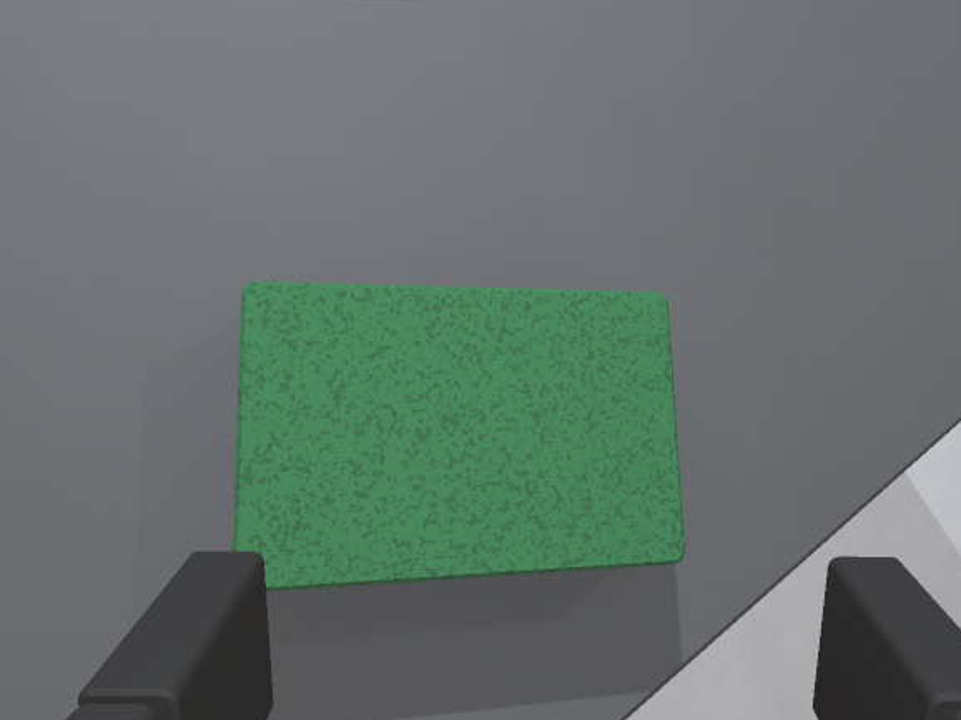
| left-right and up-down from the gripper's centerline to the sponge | 0.019 m to the left, then 0.004 m up |
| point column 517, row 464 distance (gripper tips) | 0.070 m |
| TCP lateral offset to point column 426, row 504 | 0.024 m to the left |
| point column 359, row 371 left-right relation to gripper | Left |
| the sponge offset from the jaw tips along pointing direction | 0.070 m |
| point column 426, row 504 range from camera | 0.176 m |
